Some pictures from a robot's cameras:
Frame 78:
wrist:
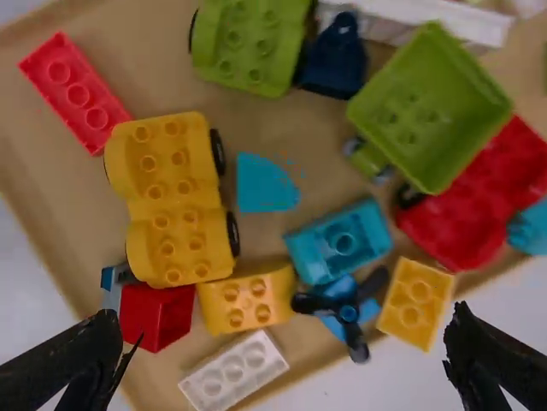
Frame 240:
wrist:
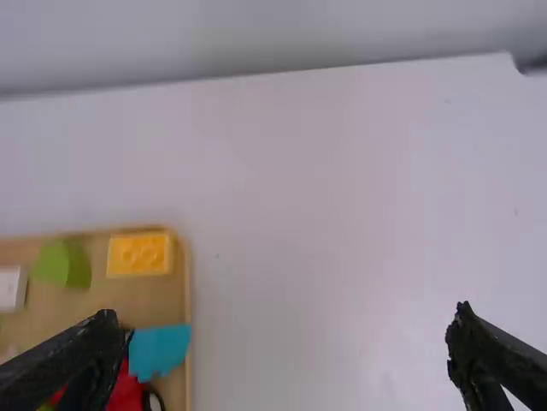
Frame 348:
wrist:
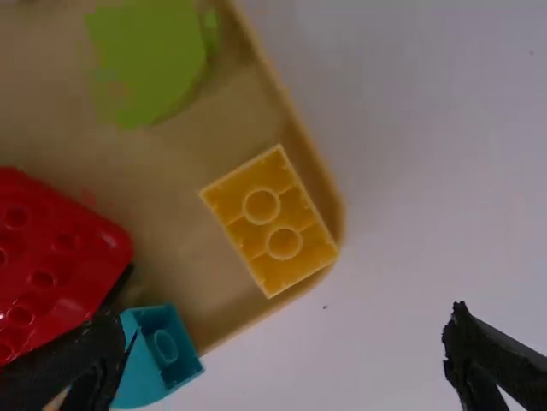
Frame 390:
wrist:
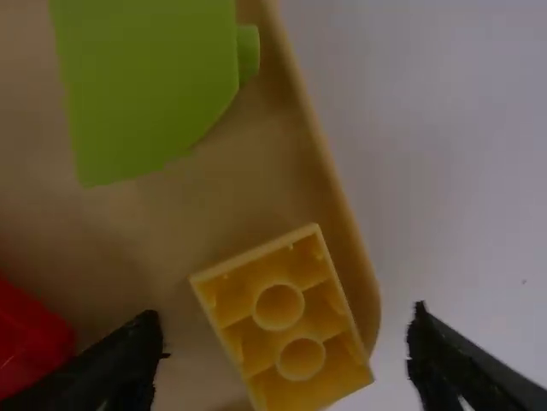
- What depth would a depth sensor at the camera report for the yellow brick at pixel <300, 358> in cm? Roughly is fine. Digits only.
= 9
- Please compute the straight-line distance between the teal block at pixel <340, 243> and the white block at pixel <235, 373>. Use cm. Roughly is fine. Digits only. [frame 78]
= 11
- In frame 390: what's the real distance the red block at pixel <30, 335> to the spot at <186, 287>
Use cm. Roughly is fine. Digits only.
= 4
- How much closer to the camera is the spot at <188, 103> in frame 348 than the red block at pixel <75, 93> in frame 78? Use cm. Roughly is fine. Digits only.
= 7
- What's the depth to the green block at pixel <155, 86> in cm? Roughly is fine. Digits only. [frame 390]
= 6
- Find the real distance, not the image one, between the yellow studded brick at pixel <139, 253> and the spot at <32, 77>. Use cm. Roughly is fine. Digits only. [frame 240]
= 25
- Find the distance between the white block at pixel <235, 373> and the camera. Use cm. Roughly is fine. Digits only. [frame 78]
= 21
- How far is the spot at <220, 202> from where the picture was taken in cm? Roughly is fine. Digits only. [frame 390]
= 9
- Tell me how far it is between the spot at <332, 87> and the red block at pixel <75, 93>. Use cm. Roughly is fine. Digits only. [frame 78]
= 15
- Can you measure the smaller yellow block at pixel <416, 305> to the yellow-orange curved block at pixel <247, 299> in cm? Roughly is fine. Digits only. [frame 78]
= 10
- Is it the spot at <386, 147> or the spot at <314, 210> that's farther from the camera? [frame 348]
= spot at <386, 147>
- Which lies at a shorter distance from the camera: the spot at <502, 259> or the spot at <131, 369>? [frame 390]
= spot at <131, 369>
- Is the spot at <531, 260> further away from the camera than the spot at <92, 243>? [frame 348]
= yes
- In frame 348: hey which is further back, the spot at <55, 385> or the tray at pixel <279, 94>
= tray at pixel <279, 94>
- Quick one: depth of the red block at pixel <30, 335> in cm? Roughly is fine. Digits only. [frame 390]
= 7
